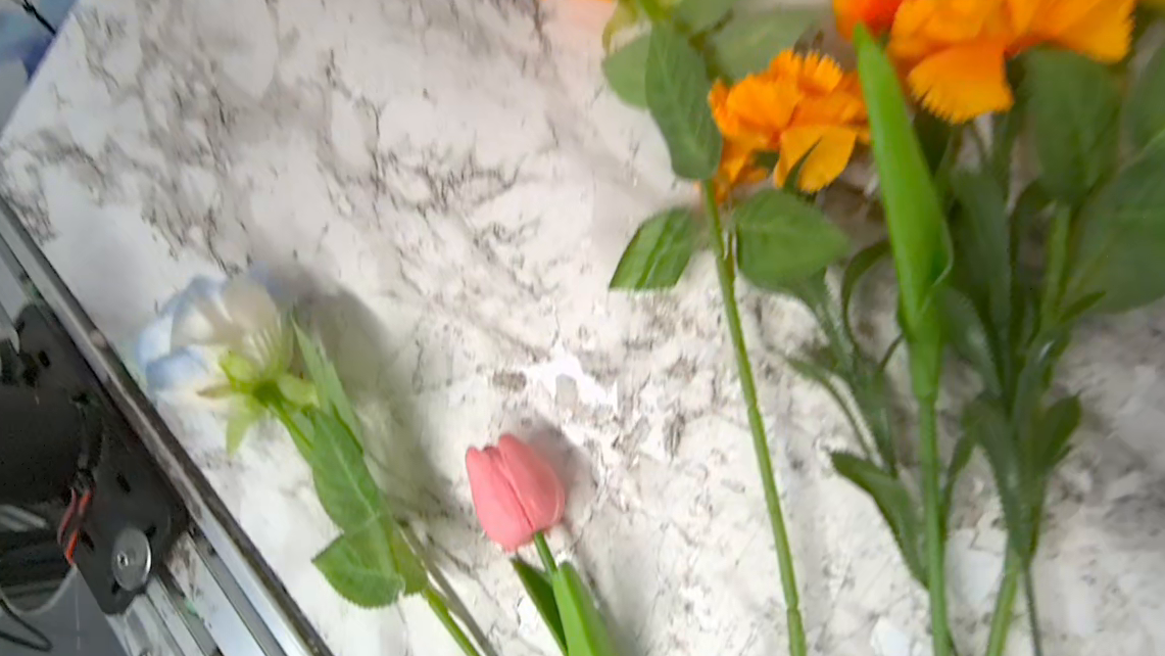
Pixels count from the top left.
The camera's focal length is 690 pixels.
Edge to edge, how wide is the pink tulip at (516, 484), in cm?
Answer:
Around 3.3 cm, I'd say.
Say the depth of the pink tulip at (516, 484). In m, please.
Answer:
I'd say 0.274 m.
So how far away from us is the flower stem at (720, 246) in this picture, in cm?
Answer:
I'd say 26.9 cm.
